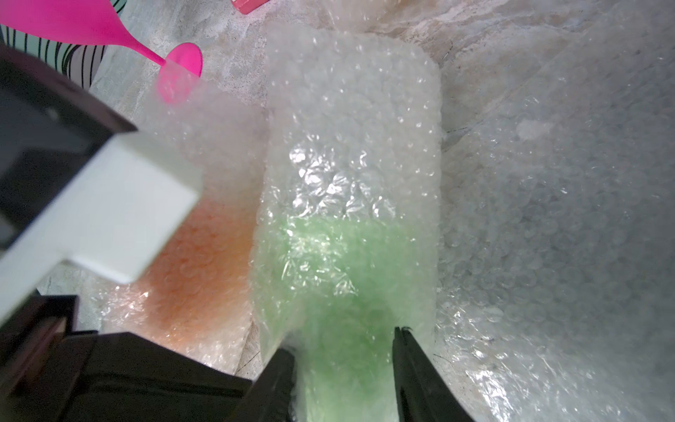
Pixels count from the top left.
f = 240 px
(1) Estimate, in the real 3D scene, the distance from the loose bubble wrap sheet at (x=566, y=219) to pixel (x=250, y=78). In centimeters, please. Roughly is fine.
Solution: It comes to 28 cm.
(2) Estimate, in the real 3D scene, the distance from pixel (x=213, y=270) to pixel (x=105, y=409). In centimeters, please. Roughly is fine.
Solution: It comes to 11 cm.
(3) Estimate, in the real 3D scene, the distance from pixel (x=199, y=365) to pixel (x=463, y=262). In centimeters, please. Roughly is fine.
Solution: It comes to 15 cm.
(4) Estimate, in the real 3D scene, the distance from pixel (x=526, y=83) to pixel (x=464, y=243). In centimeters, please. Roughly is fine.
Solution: It comes to 11 cm.
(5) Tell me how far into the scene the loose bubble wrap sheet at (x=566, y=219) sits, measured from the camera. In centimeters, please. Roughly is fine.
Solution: Its depth is about 14 cm.
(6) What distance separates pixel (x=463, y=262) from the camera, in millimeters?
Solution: It's 154 mm away.
